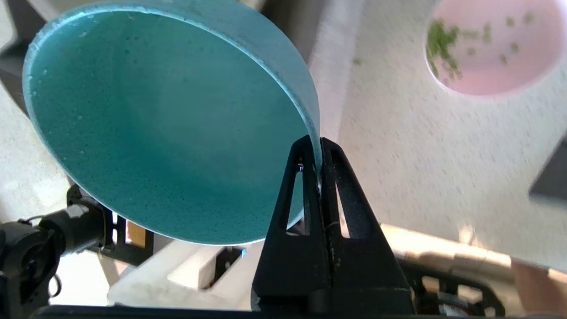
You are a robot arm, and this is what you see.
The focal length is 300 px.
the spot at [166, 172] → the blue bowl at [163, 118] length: 3.1 cm.
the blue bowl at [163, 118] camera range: 16.3 cm.
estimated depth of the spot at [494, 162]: 36.4 cm.
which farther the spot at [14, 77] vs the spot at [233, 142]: The spot at [14, 77].
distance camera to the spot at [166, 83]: 15.4 cm.
